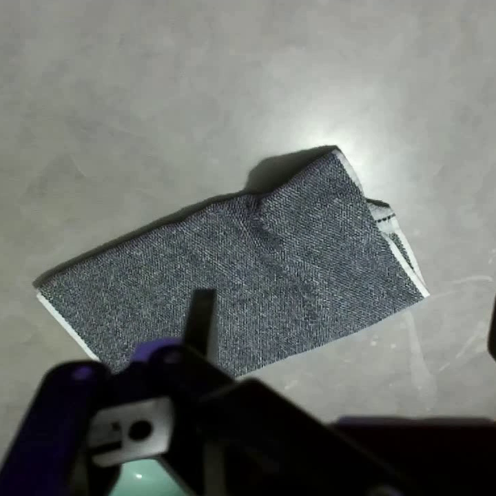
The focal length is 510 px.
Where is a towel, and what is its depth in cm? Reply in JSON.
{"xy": [300, 253], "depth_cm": 55.2}
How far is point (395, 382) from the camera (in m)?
0.733
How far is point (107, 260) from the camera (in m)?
0.581
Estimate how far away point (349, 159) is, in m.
0.566
